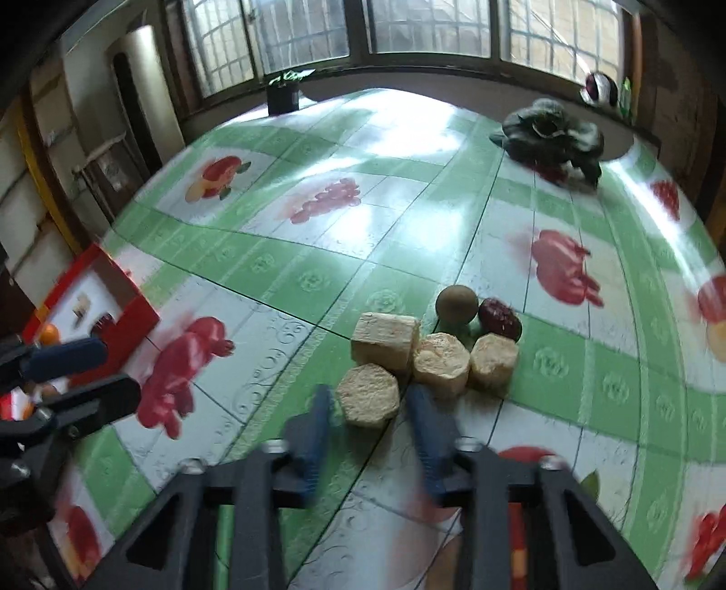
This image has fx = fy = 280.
Is the hexagonal beige cake @ <366, 390>'s width under 0.06 metres?
Answer:
yes
Can you tell how far the hexagonal beige cake @ <366, 390> is from the camera, in m? A rough figure will do.
Answer:
approximately 0.12 metres
how far away is the round brown fruit @ <497, 318> from the camera in this shot
[m] A rough figure will do.
Answer:
approximately 0.13 metres
